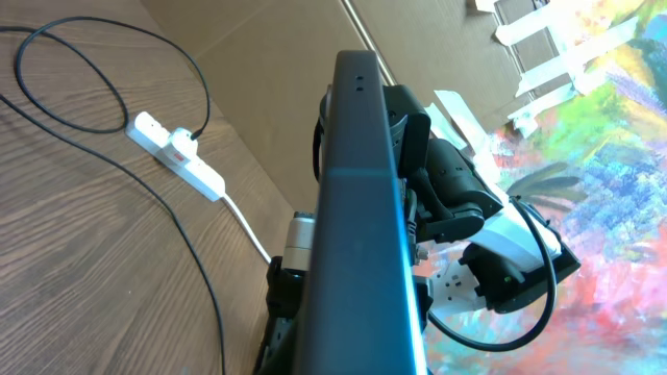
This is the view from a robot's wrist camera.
camera range to the spot at column 470, row 164 = 0.305 m
camera range to the spot at column 130, row 90 = 0.623 m
camera range to the spot at column 488, row 291 = 0.434 m
